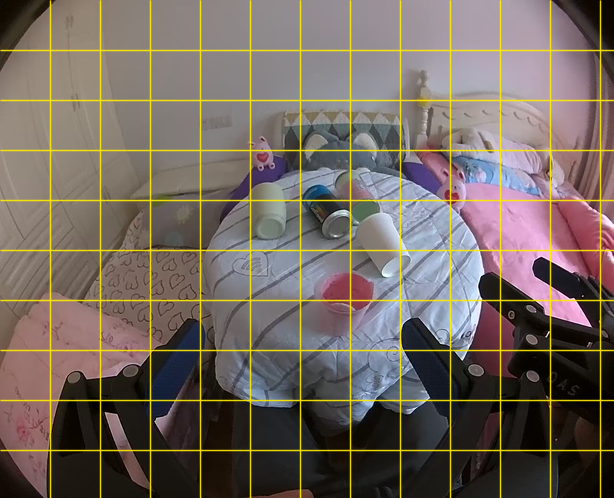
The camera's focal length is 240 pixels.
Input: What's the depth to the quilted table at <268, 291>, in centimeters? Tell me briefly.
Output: The depth is 35 centimetres.
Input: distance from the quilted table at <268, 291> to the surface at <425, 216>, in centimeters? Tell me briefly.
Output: Best guess: 37 centimetres.
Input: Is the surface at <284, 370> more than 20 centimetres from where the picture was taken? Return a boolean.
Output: True
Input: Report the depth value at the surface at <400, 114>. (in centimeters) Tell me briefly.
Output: Looks like 113 centimetres.
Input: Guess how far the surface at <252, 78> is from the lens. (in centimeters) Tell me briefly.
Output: 112 centimetres, roughly.
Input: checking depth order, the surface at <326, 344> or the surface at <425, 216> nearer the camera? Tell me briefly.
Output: That's the surface at <326, 344>.
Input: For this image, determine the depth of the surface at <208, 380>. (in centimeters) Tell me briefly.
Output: 67 centimetres from the camera.
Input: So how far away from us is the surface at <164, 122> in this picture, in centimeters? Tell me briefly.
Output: It's 133 centimetres away.
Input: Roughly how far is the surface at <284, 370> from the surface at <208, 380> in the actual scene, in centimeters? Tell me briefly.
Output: Best guess: 52 centimetres.
